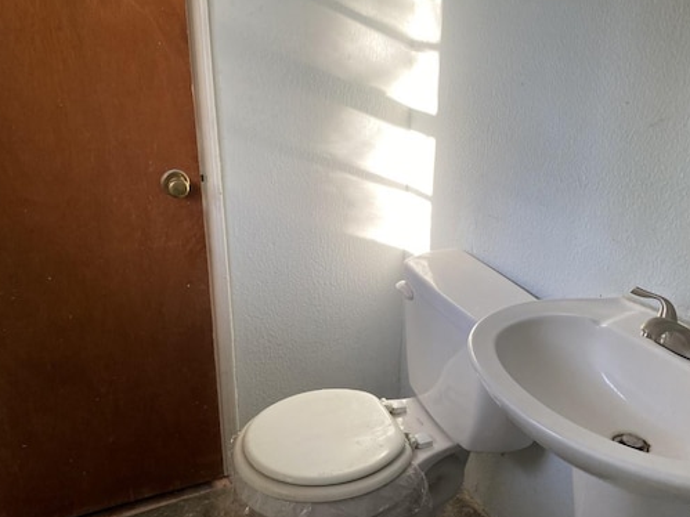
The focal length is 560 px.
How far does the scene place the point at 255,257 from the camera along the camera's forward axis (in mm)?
1579

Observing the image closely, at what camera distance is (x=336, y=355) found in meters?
1.79

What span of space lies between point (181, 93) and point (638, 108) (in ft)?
3.35

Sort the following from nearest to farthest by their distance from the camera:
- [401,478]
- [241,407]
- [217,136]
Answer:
[401,478] < [217,136] < [241,407]

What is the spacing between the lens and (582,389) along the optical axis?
38.7 inches

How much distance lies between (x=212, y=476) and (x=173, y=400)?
0.32m

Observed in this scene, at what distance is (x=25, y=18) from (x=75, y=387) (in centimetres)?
91

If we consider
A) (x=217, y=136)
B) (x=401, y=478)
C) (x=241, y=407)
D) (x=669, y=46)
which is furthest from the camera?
(x=241, y=407)

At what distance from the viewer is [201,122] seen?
1.43 m

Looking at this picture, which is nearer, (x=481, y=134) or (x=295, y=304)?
(x=481, y=134)

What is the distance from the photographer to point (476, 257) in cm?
145

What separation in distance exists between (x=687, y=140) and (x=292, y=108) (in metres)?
0.94

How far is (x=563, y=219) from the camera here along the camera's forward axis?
118 centimetres

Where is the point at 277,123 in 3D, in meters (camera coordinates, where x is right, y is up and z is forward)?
(-0.18, 0.36, 1.49)

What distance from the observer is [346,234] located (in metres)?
1.66

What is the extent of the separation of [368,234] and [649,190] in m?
0.85

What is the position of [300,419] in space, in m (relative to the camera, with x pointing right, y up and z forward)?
(-0.10, -0.37, 1.30)

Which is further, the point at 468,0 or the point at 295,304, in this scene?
the point at 295,304

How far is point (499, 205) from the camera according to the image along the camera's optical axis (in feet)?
4.41

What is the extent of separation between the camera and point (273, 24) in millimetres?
1410

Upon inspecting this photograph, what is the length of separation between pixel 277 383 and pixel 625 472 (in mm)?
1232

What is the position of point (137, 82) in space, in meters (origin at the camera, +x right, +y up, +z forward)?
(-0.49, 0.42, 1.34)

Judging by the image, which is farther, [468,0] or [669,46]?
[468,0]
